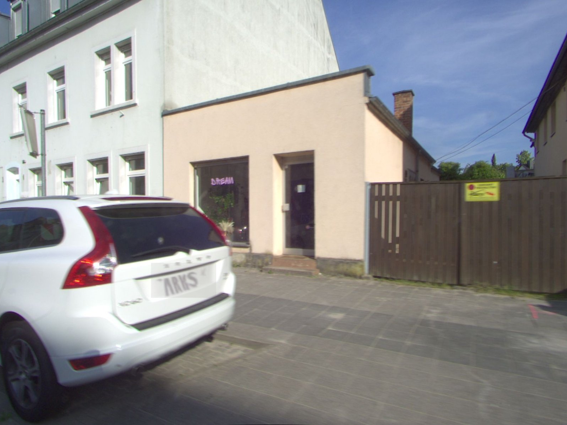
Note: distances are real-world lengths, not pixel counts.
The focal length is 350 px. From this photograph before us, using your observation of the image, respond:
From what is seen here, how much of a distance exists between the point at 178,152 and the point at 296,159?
3.37 metres

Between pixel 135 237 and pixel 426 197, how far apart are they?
5.06 meters

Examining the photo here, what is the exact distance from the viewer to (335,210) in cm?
697

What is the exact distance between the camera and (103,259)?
234 cm

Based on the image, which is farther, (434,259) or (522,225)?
(434,259)

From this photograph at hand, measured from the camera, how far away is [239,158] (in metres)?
8.30

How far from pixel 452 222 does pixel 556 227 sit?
53.8 inches

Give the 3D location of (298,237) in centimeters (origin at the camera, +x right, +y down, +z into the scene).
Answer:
(41, 68, 973)

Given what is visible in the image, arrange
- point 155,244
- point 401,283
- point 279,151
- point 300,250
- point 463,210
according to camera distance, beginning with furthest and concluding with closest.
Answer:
point 300,250 > point 279,151 > point 401,283 > point 463,210 > point 155,244

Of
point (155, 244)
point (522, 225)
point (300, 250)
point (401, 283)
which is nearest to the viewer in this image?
point (155, 244)

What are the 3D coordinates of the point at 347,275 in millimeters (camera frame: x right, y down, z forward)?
(1230, 1170, 6810)

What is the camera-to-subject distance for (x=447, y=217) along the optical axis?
19.6 feet

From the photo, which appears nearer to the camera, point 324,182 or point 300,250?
point 324,182

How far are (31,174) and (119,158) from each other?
572cm

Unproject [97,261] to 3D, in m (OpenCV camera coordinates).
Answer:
(-1.23, 0.31, 2.25)

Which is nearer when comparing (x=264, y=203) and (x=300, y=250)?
(x=264, y=203)

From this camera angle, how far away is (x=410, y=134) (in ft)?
31.5

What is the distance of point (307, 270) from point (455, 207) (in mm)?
2896

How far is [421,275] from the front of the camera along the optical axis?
263 inches

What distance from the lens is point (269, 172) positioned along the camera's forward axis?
25.3 feet

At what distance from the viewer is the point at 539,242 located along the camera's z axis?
5417mm

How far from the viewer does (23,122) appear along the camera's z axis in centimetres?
642

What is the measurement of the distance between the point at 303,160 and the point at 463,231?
345 cm
